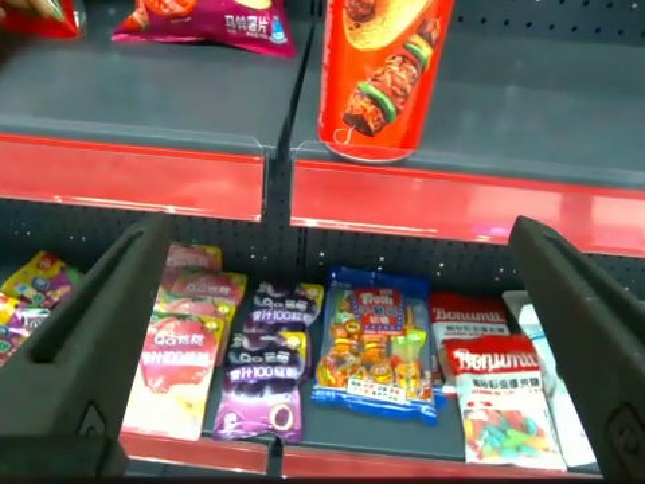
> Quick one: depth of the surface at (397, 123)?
It's about 24.4 centimetres away.
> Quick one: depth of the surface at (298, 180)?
It's about 25.9 centimetres away.
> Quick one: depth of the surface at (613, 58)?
It's about 45.6 centimetres away.
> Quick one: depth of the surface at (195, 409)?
It's about 53.4 centimetres away.
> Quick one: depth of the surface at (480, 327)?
It's about 65.3 centimetres away.
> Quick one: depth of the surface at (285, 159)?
It's about 27.2 centimetres away.
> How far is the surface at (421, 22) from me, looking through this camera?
Roughly 21.1 centimetres from the viewpoint.
